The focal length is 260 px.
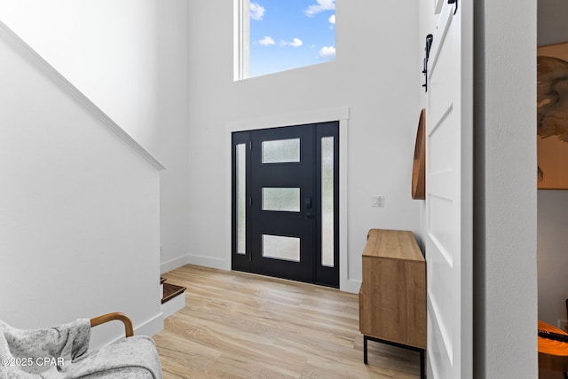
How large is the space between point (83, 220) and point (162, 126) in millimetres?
2327

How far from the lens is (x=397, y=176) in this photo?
9.01ft

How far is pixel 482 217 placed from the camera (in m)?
0.70

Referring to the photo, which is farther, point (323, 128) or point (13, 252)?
point (323, 128)

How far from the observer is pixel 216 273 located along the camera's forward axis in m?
3.53

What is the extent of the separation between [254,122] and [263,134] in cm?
21

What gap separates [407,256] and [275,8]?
145 inches

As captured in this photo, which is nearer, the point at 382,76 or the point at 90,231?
the point at 90,231

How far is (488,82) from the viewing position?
2.20ft

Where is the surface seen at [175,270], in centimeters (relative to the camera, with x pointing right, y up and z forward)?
(-156, -116, 369)

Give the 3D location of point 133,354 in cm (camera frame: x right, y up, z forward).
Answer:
(-68, -75, 117)

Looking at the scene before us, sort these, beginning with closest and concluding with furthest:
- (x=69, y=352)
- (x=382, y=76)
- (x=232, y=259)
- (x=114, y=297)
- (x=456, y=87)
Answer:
(x=456, y=87), (x=69, y=352), (x=114, y=297), (x=382, y=76), (x=232, y=259)

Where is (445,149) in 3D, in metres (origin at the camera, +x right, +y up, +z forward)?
(0.58, 0.14, 0.92)

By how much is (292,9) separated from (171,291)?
3782mm

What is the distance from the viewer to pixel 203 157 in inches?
152

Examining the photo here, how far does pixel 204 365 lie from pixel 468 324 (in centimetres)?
169

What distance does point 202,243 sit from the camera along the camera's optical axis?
12.7ft

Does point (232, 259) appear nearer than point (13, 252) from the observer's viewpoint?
No

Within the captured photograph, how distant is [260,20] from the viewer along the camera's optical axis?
374 cm

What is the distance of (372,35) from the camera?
9.30 feet

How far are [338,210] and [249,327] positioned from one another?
1540mm

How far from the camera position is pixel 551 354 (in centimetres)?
101

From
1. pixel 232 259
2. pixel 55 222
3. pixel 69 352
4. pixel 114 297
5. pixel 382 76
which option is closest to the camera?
pixel 69 352
